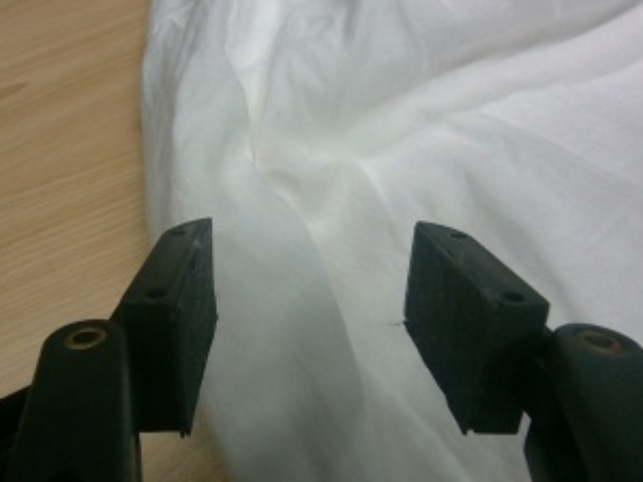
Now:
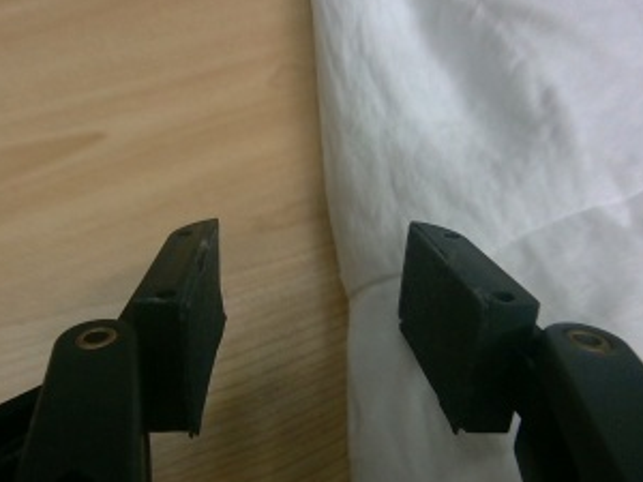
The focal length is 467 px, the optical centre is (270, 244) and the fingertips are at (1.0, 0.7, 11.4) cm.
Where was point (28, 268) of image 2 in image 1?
out of view
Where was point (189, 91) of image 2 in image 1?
[88, 46]
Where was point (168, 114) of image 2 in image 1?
[72, 64]
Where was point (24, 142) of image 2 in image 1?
out of view
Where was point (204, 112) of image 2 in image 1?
[99, 59]
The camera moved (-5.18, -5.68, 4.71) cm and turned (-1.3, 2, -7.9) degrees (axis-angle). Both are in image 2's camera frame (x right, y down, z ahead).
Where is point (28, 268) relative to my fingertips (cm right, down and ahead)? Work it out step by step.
Match in image 1: out of view, so can't triangulate
Depth: about 13.8 cm
Right of the camera = (x - centre x) * depth / focal length = (28 - 270) * 13.8 / 467 = -7.2 cm
Down from the camera = (y - centre y) * depth / focal length = (268 - 244) * 13.8 / 467 = 0.7 cm
Offset = (right, down, depth) - fingertips = (-7.2, 0.7, 13.8) - (1.0, 0.7, 11.4) = (-8.2, 0.0, 2.4) cm
Between the fingers? no
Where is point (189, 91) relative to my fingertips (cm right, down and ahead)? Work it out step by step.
Match in image 1: (88, 46)
Lens distortion: small
With the camera's turn undone = (88, 46) rotated by (1.3, -2, 7.9) degrees = (98, 6)
Parallax in x = 98 - 189 = -91 px
Pixels from centre = 98 - 270 = -172 px
Depth = (focal length * move right - pixels from centre * move ahead) / parallax = (467 * (-5.18) - (-172) * 4.71) / (-91) = (-2419.06 - (-810.12)) / (-91) = -1608.94 / (-91) = 17.7 cm
Right of the camera = (x - centre x) * depth / focal length = (189 - 270) * 17.7 / 467 = -3.1 cm
Down from the camera = (y - centre y) * depth / focal length = (91 - 244) * 17.7 / 467 = -5.8 cm
Offset = (right, down, depth) - fingertips = (-3.1, -5.8, 17.7) - (1.0, 0.7, 11.4) = (-4.1, -6.5, 6.3) cm
Between the fingers? no
